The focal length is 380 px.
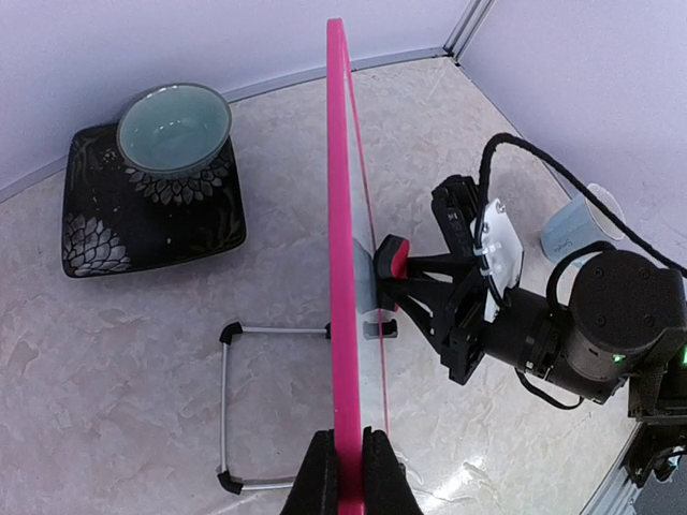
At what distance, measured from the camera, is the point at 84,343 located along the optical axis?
0.30 metres

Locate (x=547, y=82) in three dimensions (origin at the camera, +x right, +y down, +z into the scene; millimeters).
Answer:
(366, -317, 565)

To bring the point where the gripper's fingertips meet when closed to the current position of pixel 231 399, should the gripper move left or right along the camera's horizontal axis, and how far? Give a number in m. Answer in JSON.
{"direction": "left", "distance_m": 0.104}

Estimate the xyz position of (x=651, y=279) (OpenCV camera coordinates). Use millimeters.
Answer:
(155, 11, 148)

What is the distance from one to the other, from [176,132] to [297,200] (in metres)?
0.16

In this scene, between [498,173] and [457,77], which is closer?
[498,173]

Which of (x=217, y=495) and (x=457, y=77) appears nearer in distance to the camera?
(x=217, y=495)

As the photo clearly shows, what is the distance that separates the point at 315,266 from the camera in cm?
39.4

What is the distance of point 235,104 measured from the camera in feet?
1.50

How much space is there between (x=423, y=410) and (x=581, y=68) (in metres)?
0.59

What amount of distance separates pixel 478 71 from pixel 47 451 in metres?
0.90

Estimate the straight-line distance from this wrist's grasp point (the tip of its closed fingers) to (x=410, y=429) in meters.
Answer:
0.29

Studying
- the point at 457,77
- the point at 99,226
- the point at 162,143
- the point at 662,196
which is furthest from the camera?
the point at 457,77

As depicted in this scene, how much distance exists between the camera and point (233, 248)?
0.35 m

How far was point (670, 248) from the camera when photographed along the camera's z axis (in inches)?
19.40

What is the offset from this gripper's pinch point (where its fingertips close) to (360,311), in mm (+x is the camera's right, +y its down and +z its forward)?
(3, -37, 6)

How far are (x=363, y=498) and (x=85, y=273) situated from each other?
34.5 centimetres

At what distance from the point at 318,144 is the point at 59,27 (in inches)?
13.24

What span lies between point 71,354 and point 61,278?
0.08 metres

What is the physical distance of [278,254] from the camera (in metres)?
0.39

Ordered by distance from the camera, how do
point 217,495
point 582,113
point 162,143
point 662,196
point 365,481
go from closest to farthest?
1. point 365,481
2. point 217,495
3. point 162,143
4. point 662,196
5. point 582,113

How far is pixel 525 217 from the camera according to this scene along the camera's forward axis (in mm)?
509

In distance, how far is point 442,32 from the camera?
625 mm

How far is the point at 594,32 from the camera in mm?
444

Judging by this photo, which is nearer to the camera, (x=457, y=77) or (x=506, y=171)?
(x=506, y=171)

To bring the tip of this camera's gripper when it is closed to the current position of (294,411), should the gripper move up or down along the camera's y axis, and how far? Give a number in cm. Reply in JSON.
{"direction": "down", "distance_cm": 9.1}

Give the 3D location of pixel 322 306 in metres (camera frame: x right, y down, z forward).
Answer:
(-0.022, 0.048, 0.379)
